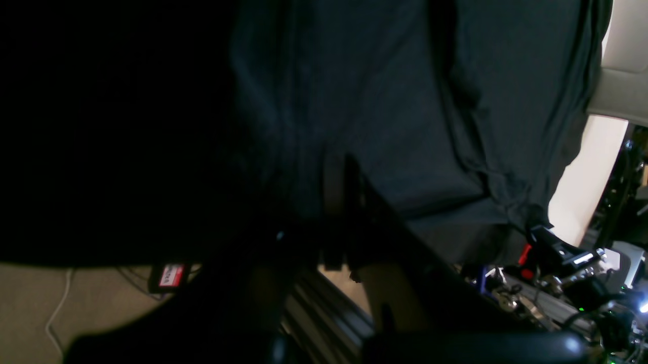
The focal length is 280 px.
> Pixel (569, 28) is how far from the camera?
38.8 cm
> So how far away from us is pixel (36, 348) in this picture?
69.8 cm
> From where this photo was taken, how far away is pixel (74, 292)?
71.3 cm
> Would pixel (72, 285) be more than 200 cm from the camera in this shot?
nope
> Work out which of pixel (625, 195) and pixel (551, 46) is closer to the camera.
pixel (551, 46)
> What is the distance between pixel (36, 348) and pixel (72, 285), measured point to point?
19.5 cm
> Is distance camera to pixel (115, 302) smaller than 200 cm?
yep
